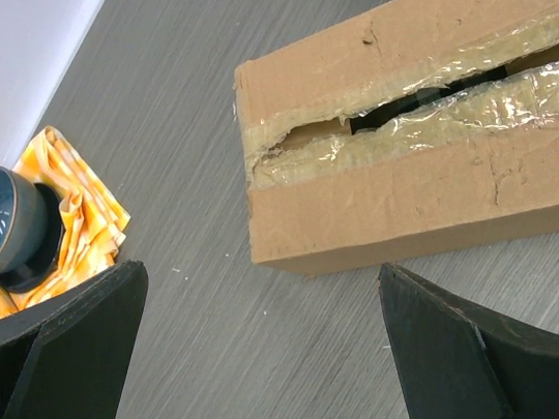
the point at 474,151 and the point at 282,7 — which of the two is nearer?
the point at 474,151

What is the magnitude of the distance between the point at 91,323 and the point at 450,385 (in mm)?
88

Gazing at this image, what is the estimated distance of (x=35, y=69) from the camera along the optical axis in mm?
609

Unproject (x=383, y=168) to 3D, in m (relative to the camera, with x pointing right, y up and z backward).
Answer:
(0.067, 0.027, -0.264)

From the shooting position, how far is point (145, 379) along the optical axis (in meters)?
0.432

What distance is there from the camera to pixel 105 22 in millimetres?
594

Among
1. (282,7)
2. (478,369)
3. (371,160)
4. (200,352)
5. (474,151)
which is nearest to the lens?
(478,369)

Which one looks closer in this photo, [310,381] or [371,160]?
[371,160]

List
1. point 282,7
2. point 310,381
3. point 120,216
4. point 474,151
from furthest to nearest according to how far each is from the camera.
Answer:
1. point 120,216
2. point 282,7
3. point 310,381
4. point 474,151

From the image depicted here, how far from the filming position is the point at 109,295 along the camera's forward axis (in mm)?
112

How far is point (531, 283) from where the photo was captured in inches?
11.81

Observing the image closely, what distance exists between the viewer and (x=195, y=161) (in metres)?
0.464

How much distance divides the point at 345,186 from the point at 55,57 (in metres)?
0.567

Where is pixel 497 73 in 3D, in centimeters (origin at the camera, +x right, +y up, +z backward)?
(13.1, 8.1, -24.6)

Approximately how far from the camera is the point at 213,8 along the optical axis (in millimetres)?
501

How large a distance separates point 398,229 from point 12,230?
440 millimetres

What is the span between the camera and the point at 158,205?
0.475 meters

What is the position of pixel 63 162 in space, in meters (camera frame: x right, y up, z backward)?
(-0.286, 0.062, -0.530)

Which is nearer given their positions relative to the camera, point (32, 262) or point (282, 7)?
point (282, 7)

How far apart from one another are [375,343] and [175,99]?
1.180 ft

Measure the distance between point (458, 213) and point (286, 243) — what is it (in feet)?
0.356

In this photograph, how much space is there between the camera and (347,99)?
27.3 centimetres

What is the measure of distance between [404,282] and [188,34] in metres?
0.480
